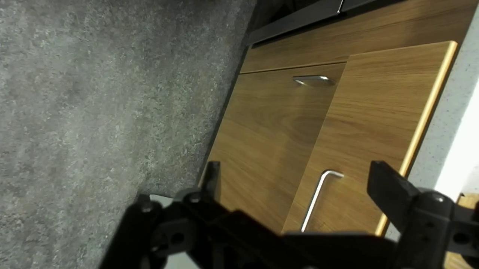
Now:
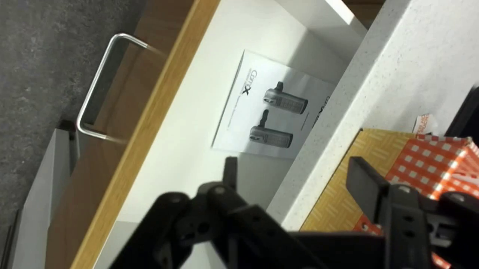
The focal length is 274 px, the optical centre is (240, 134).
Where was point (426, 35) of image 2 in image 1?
out of view
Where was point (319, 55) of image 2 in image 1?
hidden
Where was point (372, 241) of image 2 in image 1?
on the gripper
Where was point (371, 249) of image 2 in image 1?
on the gripper
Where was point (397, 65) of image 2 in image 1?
out of view
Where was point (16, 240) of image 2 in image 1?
out of view
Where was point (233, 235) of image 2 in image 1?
on the gripper
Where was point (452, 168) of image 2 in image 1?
out of view
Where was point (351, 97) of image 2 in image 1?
[442, 159]
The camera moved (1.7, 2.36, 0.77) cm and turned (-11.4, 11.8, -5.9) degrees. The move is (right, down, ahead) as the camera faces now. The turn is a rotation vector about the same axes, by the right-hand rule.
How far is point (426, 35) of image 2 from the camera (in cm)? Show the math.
Same point in image 1: out of view, so can't triangulate
Depth by eye ≈ 30.4 cm
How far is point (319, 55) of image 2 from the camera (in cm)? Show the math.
Same point in image 1: hidden, so can't triangulate
Depth by eye ≈ 44.3 cm
